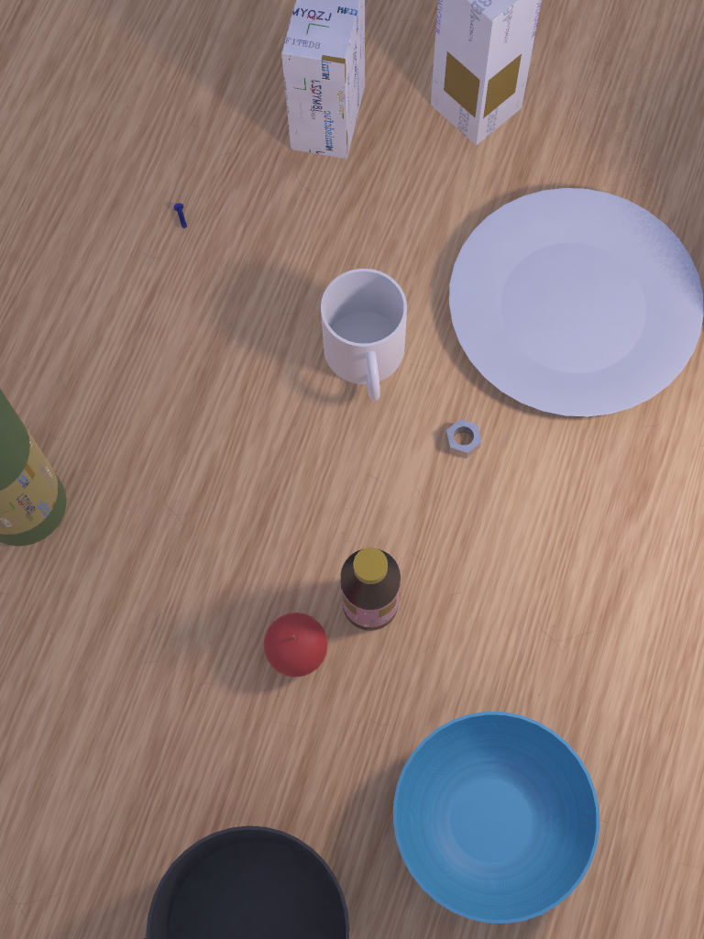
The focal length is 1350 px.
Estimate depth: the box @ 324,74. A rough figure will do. Depth: 1.4 metres.
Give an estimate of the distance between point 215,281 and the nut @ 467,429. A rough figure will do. approx 0.3 metres
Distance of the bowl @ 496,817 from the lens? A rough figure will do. I'd say 1.2 metres.
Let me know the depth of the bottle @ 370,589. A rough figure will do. 1.2 metres or so.
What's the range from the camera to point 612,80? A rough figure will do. Approximately 1.5 metres.
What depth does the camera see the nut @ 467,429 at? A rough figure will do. 1.4 metres.
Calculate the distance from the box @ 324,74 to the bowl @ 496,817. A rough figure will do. Just about 0.7 metres.
